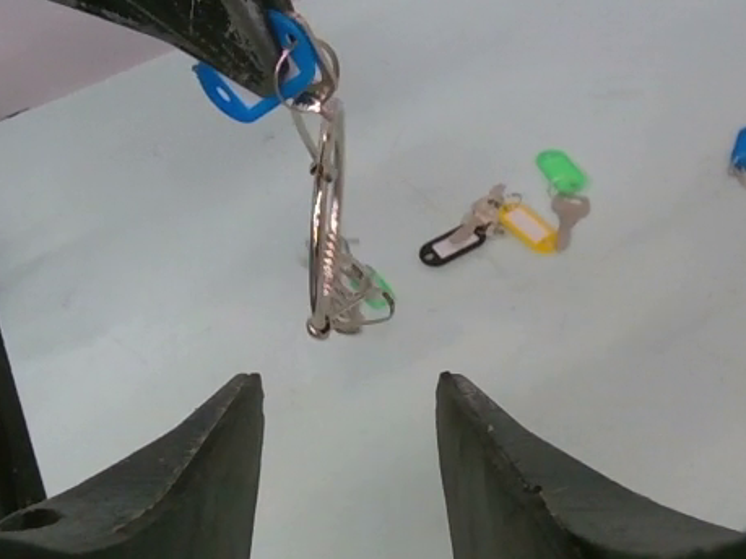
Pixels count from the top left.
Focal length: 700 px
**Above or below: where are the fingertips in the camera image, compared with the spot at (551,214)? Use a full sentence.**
The fingertips appear below the spot at (551,214) in the camera image.

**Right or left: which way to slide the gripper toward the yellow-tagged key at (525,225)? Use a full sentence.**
Aligning the TCP with the yellow-tagged key at (525,225) requires a shift to the right.

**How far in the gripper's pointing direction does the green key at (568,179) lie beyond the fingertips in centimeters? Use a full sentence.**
In the pointing direction, the distance still to close between the jaws and the green key at (568,179) is 30.1 cm.

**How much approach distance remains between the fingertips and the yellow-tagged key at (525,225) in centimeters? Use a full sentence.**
Ignoring sideways offset, the yellow-tagged key at (525,225) is ahead of the fingertips along the tool axis by 26.1 cm.

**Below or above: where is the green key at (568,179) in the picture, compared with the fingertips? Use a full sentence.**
In the picture, the green key at (568,179) is above the fingertips.

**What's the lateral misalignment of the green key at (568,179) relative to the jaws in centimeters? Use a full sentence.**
The sideways correction needed to align the end effector with the green key at (568,179) is 15.2 cm right.

